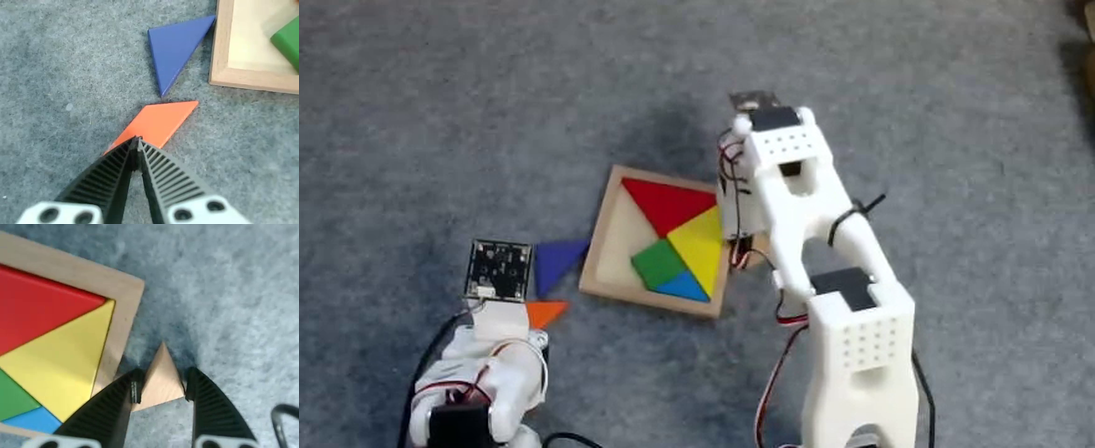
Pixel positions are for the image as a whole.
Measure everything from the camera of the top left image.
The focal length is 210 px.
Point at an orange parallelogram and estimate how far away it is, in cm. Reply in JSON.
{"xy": [161, 122], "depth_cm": 13.2}
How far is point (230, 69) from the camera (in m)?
0.13
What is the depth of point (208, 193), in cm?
8.0
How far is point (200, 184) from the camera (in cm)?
8.5
